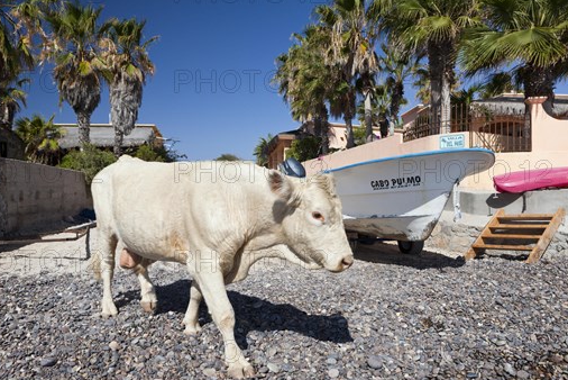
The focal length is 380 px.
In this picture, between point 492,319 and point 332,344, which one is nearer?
point 332,344

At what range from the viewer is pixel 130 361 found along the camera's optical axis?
3.10m

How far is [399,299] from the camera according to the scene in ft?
15.6

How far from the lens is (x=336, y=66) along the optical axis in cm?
2047

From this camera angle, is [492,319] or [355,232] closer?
[492,319]

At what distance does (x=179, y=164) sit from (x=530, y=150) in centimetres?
985

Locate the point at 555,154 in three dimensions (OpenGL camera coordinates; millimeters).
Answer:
(7060, 915, -9972)

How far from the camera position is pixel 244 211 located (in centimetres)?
300

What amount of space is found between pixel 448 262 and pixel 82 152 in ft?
51.4

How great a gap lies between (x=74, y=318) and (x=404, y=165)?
5624mm

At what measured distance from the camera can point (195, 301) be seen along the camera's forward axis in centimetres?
358

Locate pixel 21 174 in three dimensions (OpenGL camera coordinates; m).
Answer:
(-7.36, 0.42, -10.74)

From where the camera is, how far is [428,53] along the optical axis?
42.3 feet

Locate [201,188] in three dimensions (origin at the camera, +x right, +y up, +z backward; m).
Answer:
(-0.67, 0.01, -3.10)

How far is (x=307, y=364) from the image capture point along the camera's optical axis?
3089 millimetres

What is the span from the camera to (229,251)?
9.78 ft

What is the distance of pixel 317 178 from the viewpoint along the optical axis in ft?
9.55

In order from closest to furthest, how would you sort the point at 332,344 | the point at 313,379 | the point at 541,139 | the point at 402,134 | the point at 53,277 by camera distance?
the point at 313,379, the point at 332,344, the point at 53,277, the point at 541,139, the point at 402,134

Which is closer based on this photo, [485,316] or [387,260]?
[485,316]

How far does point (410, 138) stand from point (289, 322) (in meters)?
11.2

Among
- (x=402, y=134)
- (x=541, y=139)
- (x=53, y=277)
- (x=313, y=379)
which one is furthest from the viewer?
(x=402, y=134)

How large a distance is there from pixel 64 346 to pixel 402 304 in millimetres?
3574

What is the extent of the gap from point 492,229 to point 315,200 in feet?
20.5
